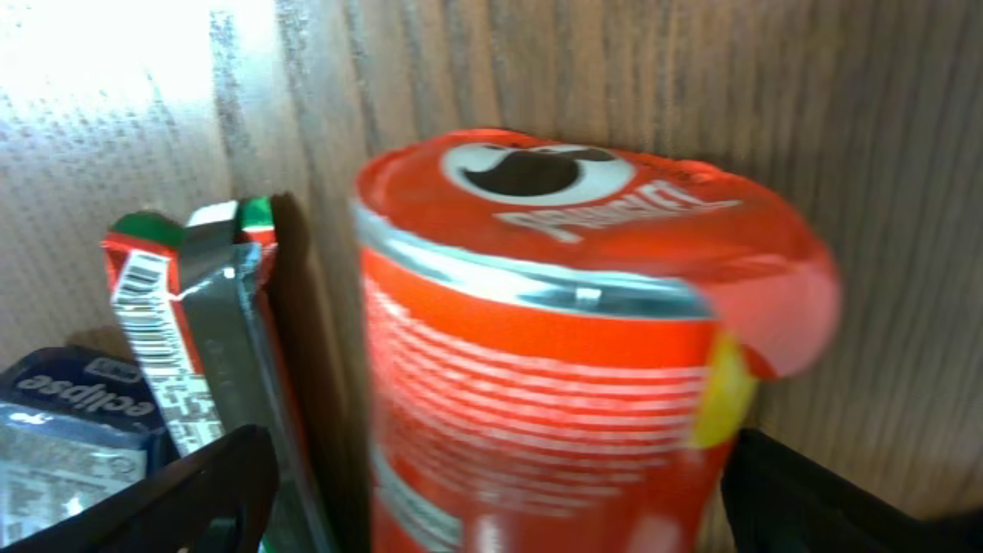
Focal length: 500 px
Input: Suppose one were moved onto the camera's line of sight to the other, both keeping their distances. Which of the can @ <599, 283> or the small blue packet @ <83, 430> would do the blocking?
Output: The can.
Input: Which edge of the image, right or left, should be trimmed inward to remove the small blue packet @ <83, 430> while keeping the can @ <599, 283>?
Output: Left.
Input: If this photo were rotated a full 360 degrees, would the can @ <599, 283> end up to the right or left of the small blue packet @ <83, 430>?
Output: Right.
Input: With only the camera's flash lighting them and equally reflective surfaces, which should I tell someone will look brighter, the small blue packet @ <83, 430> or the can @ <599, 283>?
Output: The can.
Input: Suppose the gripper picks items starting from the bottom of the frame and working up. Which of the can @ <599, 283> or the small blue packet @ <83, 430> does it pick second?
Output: The can.
